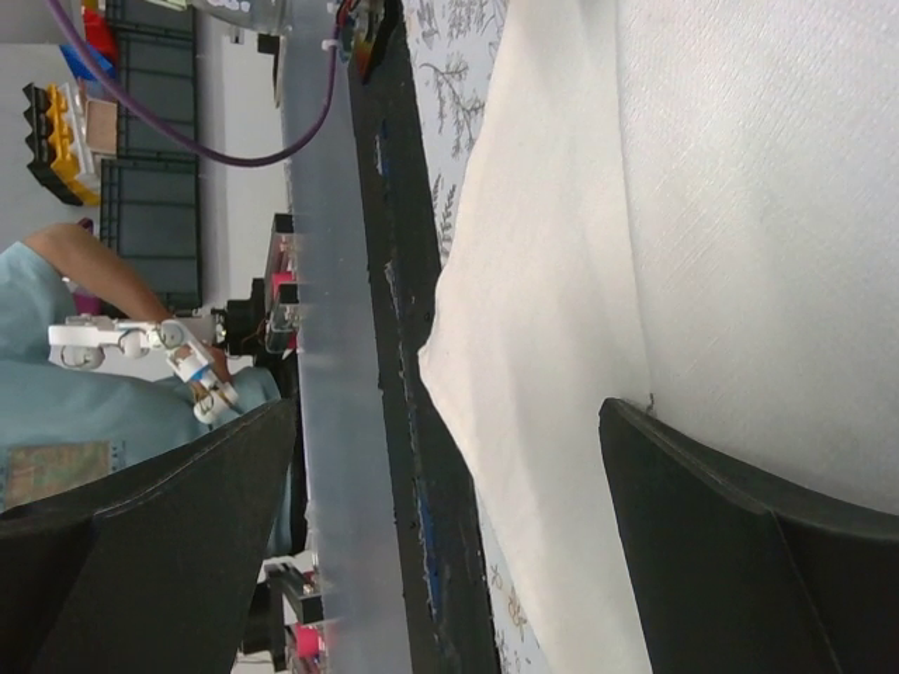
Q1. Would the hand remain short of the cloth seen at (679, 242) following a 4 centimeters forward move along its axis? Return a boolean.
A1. false

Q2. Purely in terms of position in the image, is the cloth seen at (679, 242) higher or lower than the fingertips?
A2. higher

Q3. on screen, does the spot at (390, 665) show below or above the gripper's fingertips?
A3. below

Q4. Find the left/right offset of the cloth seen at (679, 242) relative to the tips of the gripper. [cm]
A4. right: 5.3 centimeters

